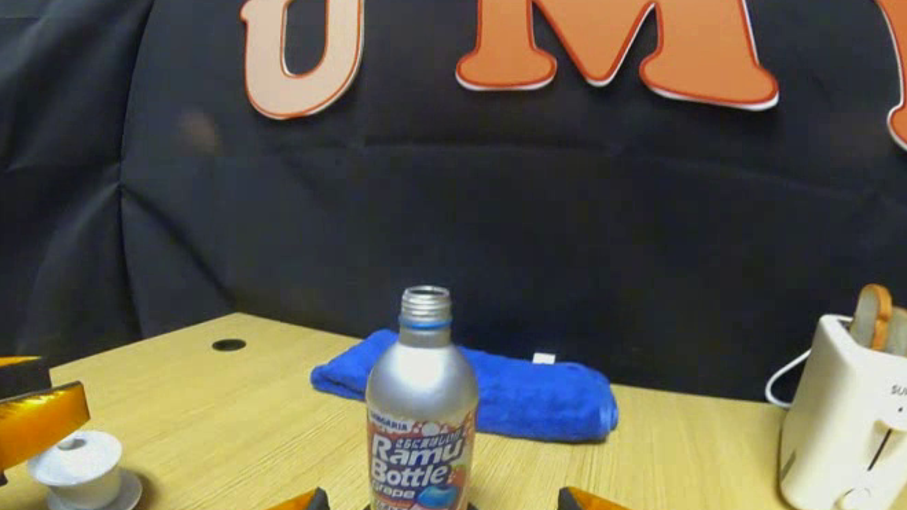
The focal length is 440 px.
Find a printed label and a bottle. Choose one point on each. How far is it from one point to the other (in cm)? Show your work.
Printed label: pixel (418, 448), depth ≈ 17.6 cm
Bottle: pixel (418, 380), depth ≈ 17.2 cm
Offset in the image plane ≈ 3.4 cm
Depth offset = 17.6 − 17.2 = 0.4 cm
Distance = √(offset in the image plane² + depth offset²) = √(3.4² + 0.4²) = 3.4 cm
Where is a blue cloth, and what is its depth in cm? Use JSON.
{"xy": [540, 400], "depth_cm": 36.8}
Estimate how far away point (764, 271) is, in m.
0.32
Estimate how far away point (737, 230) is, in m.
0.32
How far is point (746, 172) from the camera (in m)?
0.29
